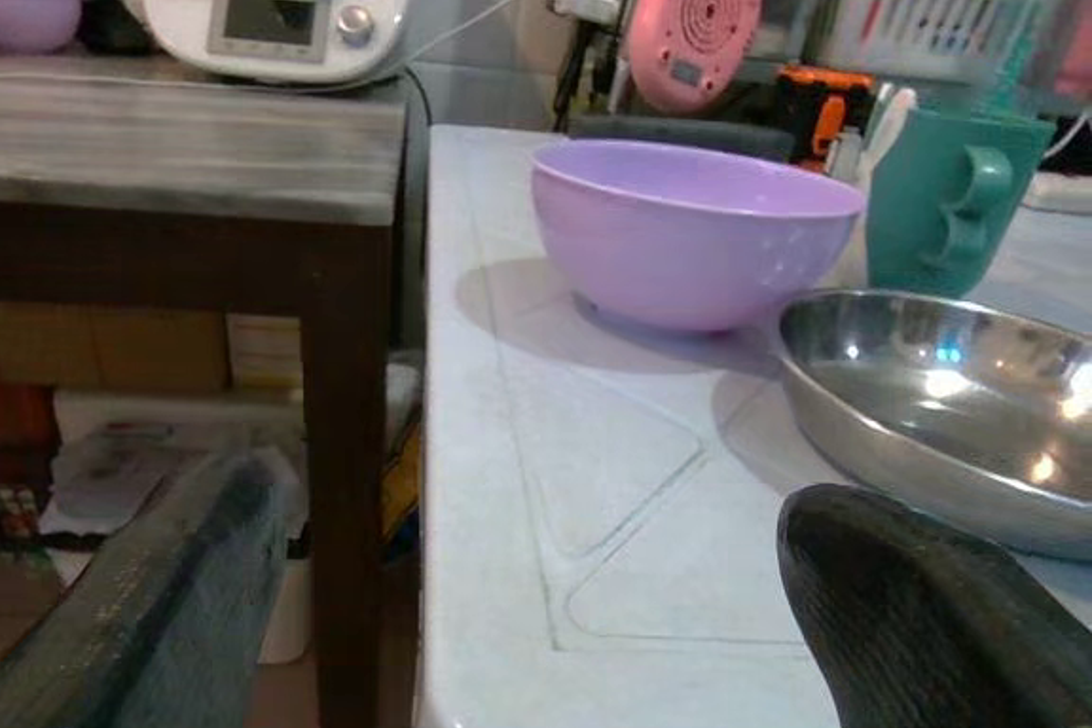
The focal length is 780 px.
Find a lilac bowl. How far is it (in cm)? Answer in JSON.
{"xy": [692, 226], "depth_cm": 27.5}
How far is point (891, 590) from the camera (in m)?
0.08
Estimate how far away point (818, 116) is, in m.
0.70
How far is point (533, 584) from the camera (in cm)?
19.2
